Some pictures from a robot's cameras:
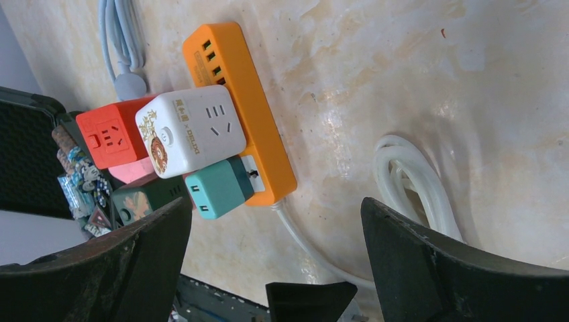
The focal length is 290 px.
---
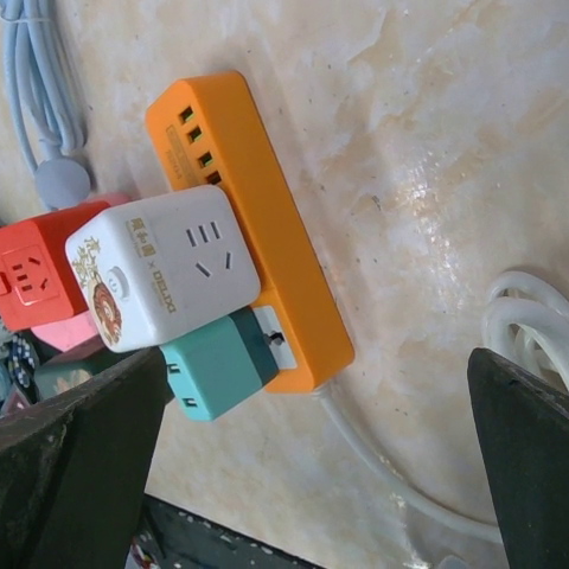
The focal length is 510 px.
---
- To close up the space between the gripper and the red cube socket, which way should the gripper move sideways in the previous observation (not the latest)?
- left
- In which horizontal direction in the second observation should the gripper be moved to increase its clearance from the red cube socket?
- right
